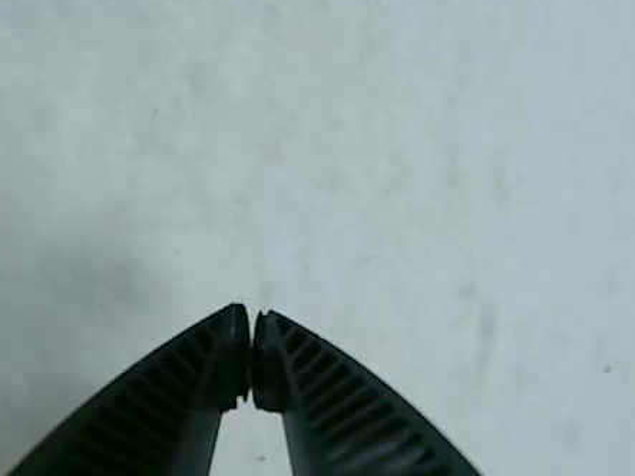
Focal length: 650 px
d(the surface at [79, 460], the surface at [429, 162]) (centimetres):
14.0
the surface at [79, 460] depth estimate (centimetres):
8.9
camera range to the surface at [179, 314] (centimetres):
15.8
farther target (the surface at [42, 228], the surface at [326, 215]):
surface at [326, 215]
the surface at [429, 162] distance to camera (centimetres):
20.0
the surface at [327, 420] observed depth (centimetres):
9.9
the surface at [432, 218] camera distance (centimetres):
19.7
